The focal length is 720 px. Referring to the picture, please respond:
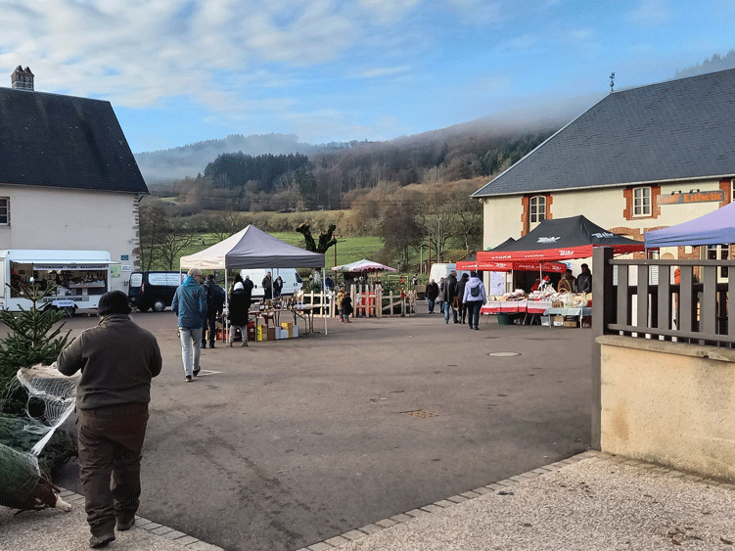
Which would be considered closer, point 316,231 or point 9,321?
point 9,321

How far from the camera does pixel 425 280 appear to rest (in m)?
49.2

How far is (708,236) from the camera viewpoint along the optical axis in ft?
32.6

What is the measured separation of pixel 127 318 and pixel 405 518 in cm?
246

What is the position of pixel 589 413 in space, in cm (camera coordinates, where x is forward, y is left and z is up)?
(874, -266, -166)

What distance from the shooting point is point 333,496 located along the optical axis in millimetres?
5681

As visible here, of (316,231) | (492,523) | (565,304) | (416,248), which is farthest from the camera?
(316,231)

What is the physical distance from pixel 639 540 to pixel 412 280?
4036 cm

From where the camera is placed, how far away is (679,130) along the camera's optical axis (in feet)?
97.1

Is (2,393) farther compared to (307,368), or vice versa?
(307,368)

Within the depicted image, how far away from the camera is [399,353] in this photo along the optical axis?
14753 millimetres

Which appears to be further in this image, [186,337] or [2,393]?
[186,337]

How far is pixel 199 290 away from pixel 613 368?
7.13 meters

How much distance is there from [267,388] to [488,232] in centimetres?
2423

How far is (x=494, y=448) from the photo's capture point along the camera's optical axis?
282 inches

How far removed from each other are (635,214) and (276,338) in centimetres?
1720

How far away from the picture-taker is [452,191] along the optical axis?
6860 centimetres

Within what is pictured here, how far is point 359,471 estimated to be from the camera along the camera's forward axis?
6363mm

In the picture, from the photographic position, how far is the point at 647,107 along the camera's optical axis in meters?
32.1

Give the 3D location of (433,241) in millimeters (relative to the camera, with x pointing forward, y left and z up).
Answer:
(57290, -5189, 2721)

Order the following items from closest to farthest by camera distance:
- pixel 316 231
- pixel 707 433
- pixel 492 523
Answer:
pixel 492 523 → pixel 707 433 → pixel 316 231

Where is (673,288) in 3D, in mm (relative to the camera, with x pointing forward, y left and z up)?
(7298, -3047, -127)

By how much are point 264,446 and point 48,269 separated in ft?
75.6
